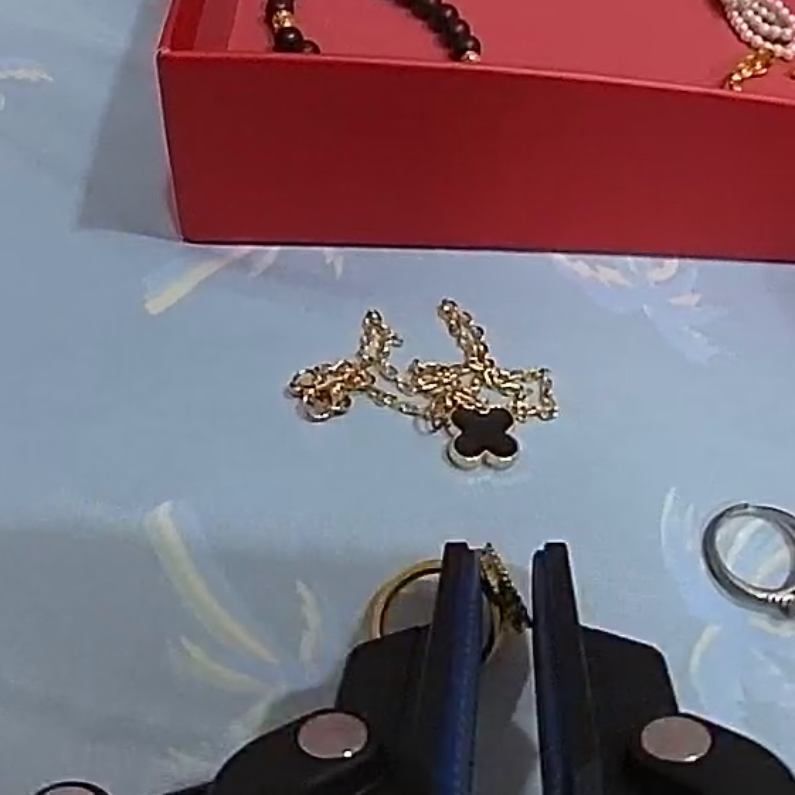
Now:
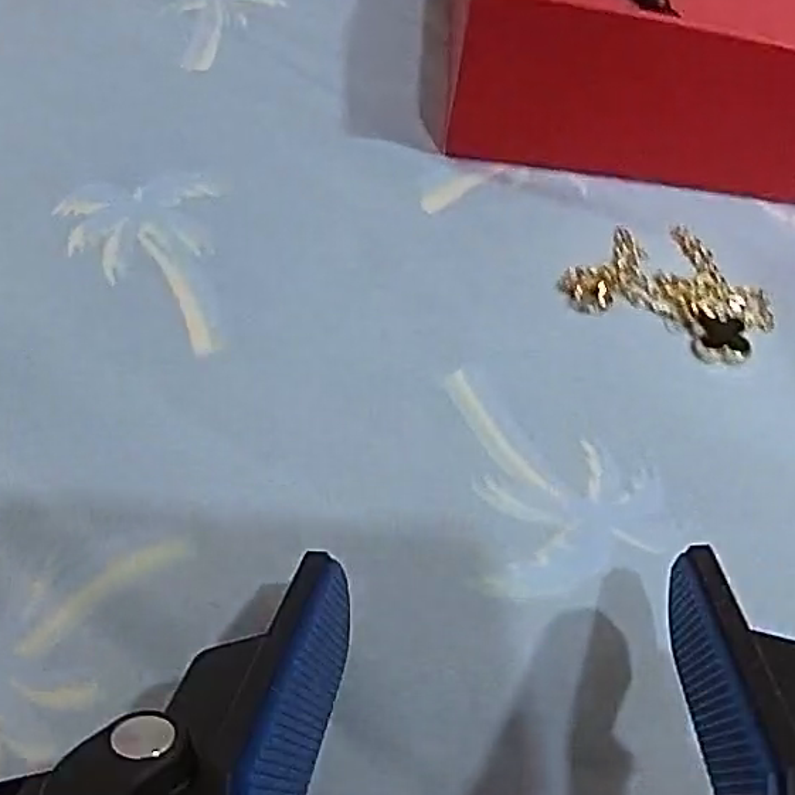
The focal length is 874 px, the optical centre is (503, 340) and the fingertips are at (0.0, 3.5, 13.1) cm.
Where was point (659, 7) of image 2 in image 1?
[453, 37]
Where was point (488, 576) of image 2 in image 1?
[176, 752]
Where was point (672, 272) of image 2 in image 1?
[431, 359]
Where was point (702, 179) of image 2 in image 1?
[490, 237]
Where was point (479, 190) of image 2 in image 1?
[213, 281]
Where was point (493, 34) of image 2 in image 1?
[214, 101]
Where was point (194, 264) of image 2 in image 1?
out of view
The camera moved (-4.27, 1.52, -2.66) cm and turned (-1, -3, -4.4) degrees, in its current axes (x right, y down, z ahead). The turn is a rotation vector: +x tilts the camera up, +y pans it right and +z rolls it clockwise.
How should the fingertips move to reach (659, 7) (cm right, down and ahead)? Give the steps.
Match in image 1: (453, 37)
Lens distortion: too large to triangulate
Estimated depth ≈ 25.6 cm
Right of the camera ≈ 4.9 cm
Down from the camera ≈ -10.4 cm
From the fingertips = (right, down, depth) − fingertips = (4.9, -10.4, 25.6) − (0.0, 3.5, 13.1) = (4.9, -13.9, 12.5) cm
Is that point where the fingertips would close? no
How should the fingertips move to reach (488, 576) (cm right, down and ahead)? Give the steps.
Match in image 1: (176, 752)
Lens distortion: too large to triangulate
Estimated depth ≈ 13.9 cm
Right of the camera = (x − centre x) × depth / focal length = (488 − 503) × 13.9 / 874 = -0.2 cm
Down from the camera = (y − centre y) × depth / focal length = (576 − 340) × 13.9 / 874 = 3.8 cm
From the fingertips = (right, down, depth) − fingertips = (-0.2, 3.8, 13.9) − (0.0, 3.5, 13.1) = (-0.2, 0.3, 0.8) cm
Is that point where the fingertips would close? maybe
